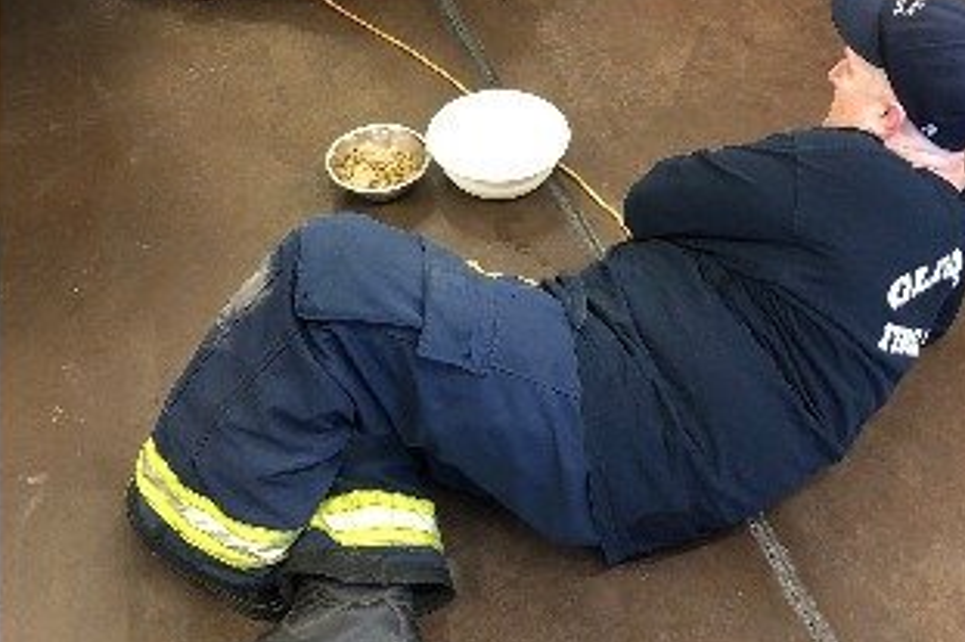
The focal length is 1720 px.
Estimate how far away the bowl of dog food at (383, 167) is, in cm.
371.5
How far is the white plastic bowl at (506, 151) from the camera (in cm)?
370.5
